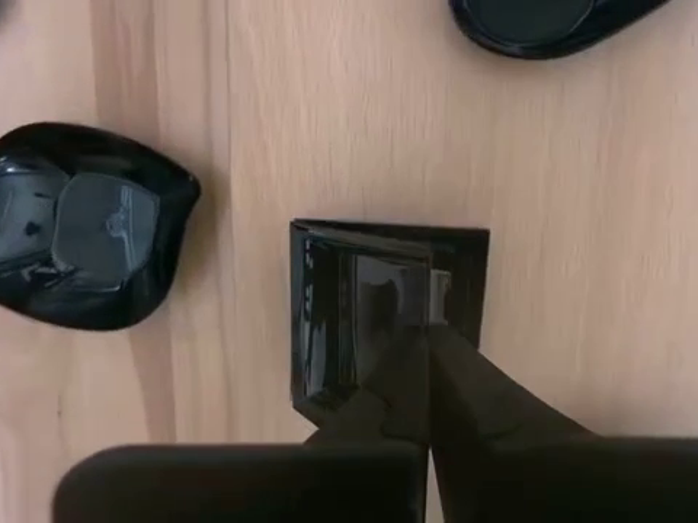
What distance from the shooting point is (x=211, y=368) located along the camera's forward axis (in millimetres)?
230

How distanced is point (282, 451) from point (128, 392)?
9.08 inches

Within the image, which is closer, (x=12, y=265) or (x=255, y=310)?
(x=255, y=310)

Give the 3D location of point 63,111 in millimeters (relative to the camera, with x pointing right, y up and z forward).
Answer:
(-127, 67, 219)

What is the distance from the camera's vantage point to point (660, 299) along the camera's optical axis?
15.8cm

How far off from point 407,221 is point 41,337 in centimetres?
19.1

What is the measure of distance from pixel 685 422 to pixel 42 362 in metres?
0.282

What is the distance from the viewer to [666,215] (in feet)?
0.506

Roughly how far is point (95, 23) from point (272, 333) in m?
0.157

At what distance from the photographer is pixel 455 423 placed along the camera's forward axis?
7.6 cm

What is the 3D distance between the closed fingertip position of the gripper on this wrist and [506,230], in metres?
0.071

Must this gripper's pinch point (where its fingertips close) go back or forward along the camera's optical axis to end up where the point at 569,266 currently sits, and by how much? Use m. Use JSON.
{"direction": "forward", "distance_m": 0.052}

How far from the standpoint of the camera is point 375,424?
62 millimetres

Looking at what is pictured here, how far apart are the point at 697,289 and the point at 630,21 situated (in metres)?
0.093

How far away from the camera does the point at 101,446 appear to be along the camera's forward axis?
243 mm

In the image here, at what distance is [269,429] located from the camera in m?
0.183

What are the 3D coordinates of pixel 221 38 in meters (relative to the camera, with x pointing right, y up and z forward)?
(-0.054, 0.096, 0.208)

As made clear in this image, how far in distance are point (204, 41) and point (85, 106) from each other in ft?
0.202

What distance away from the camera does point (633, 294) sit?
159 millimetres

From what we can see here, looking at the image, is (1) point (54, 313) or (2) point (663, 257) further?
(1) point (54, 313)

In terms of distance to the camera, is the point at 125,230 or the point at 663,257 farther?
the point at 125,230

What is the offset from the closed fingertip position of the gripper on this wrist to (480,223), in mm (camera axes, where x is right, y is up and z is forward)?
(27, 33, 53)

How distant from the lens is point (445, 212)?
0.162 meters

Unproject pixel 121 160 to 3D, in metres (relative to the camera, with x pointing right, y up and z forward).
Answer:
(-0.090, 0.040, 0.195)

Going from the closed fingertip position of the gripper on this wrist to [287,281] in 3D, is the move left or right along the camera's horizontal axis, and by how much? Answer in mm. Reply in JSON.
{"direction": "left", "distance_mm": 40}
